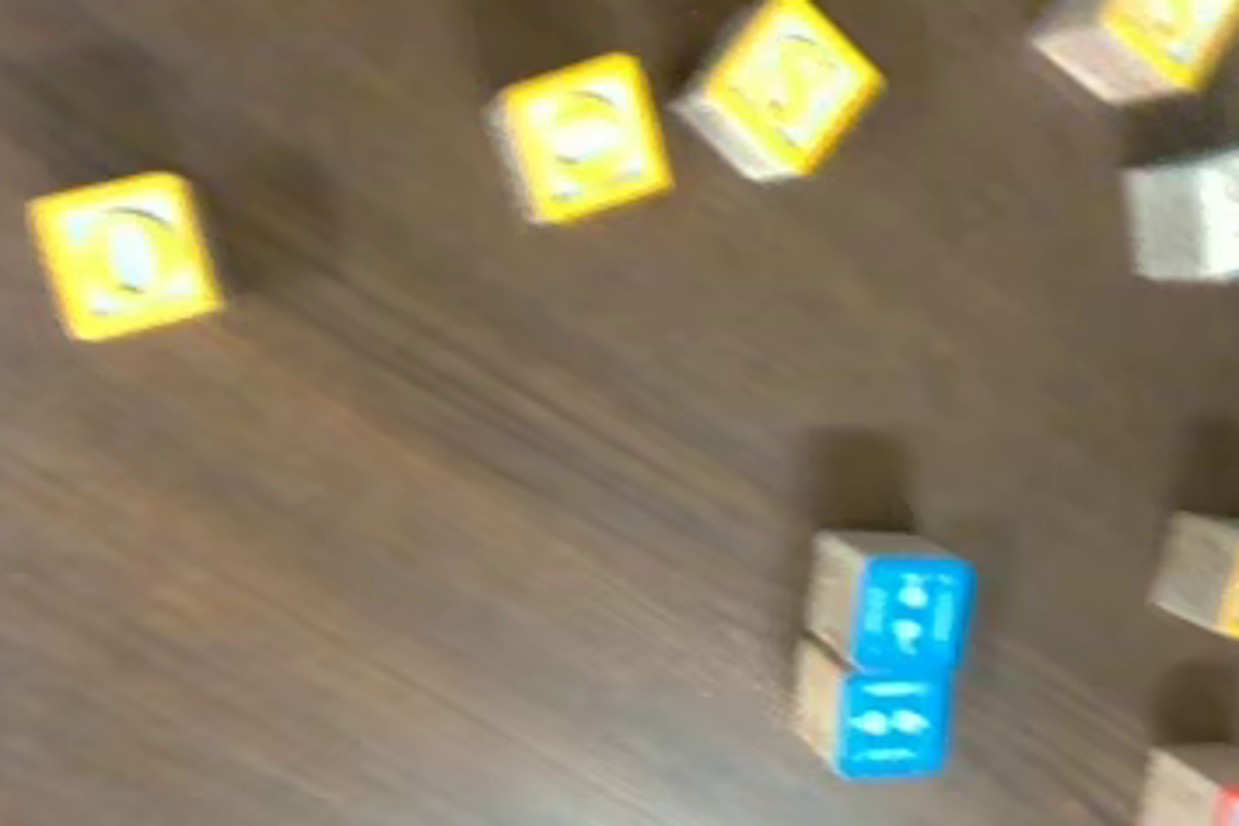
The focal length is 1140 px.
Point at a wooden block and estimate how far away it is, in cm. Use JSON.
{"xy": [572, 117], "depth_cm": 25.4}
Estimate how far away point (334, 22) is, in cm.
26.9
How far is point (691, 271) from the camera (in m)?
0.30
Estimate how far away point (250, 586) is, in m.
0.29
